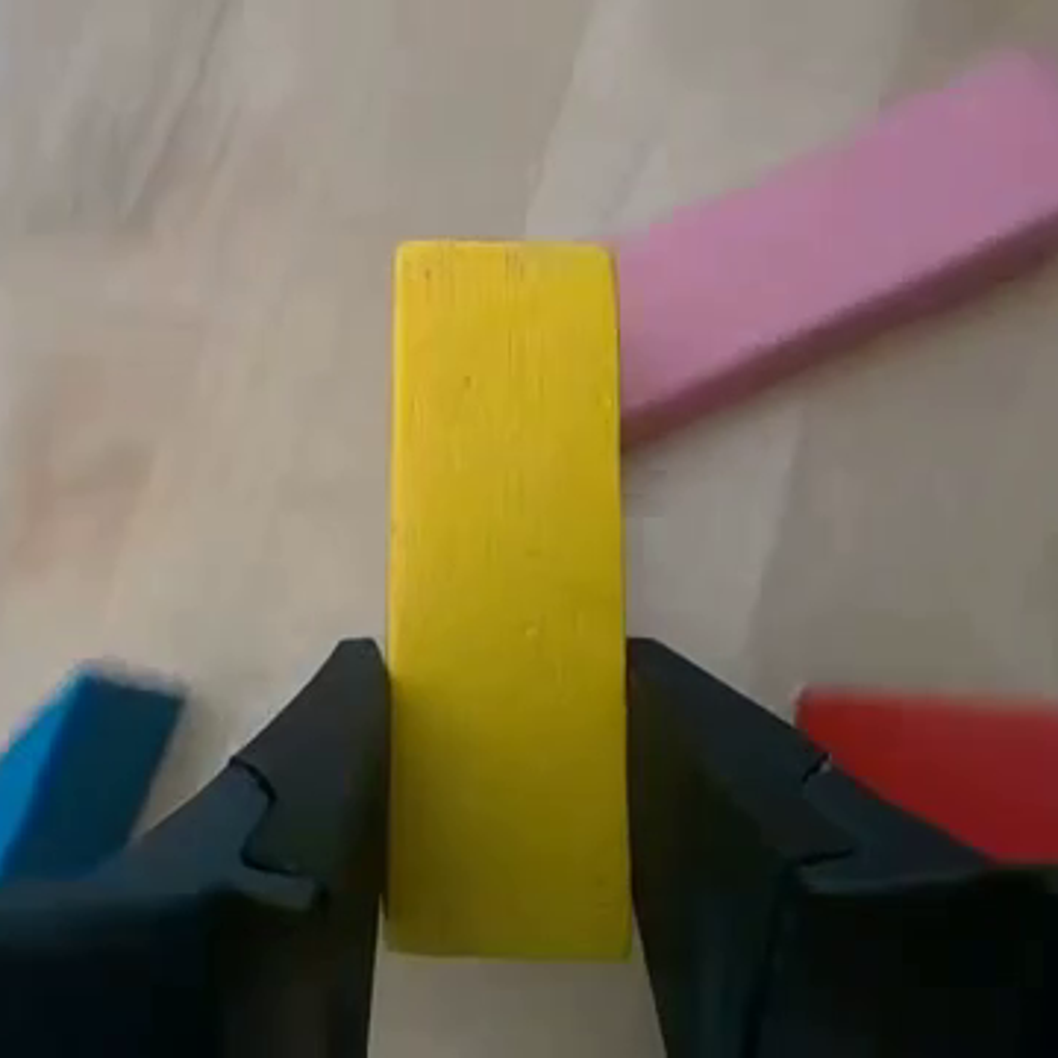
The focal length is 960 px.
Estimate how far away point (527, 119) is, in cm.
15.4
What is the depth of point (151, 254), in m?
0.162
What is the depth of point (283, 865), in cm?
6.1
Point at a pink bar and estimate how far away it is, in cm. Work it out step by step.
Position in the image: (856, 242)
Edges: (813, 154), (889, 323)
Apparent size = sqrt((889 - 813)^2 + (323 - 154)^2) = 185 px
Physical size ≈ 2.5 cm
Distance = focal length * physical size / apparent size = 960 * 2.5 / 185 = 13.0 cm
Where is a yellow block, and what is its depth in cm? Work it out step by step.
Position in the image: (506, 559)
Edges: (508, 242), (508, 959)
Apparent size = 959 - 242 = 717 px
Physical size ≈ 7.4 cm
Distance = focal length * physical size / apparent size = 960 * 7.4 / 717 = 9.9 cm
